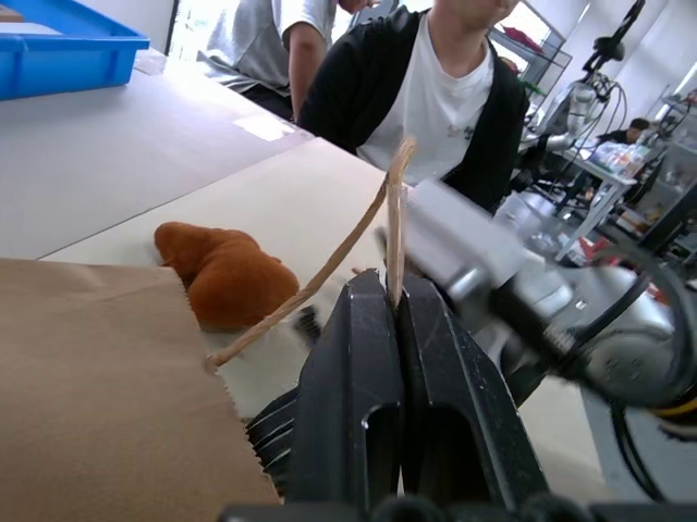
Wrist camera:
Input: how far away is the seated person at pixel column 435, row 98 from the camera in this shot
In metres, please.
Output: 0.903 metres
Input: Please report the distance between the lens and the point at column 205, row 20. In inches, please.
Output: 52.2 inches
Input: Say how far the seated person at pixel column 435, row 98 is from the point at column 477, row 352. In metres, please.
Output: 0.925 metres
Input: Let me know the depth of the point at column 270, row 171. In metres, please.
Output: 0.522 metres
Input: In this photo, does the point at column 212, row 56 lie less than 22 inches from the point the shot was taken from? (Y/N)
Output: N
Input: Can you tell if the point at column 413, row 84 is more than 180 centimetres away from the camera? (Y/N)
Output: N
